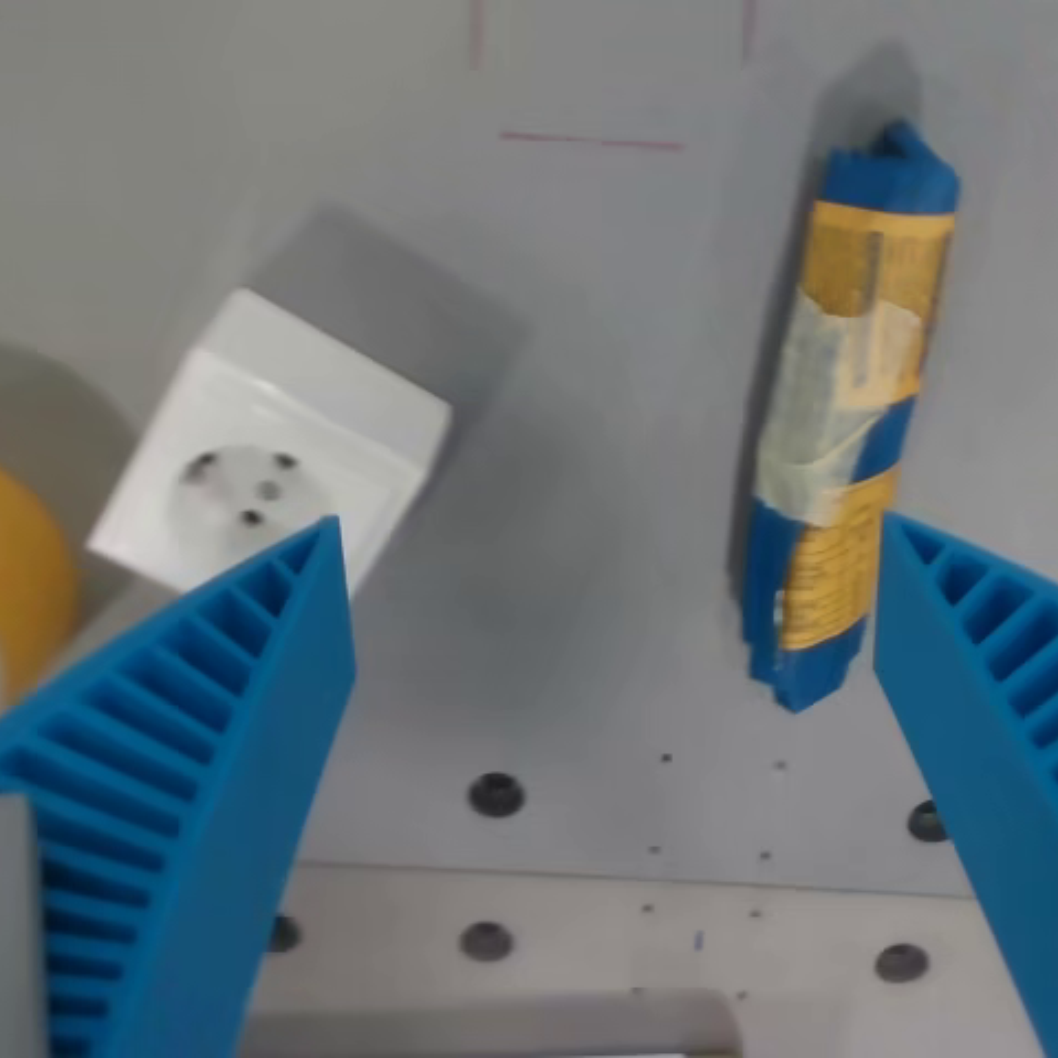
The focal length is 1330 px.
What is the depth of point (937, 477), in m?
0.37
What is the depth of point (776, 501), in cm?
34.7
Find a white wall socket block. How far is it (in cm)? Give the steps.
Position in the image: (281, 428)
Edge pixels: (157, 412), (386, 539)
Size in pixels = √((386 − 157)² + (539 − 412)²) = 262 px
Actual size ≈ 6.0 cm
Distance from the camera = focal length × actual size ÷ size in pixels = 1330 × 6.0 ÷ 262 = 30.5 cm
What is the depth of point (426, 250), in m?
0.34
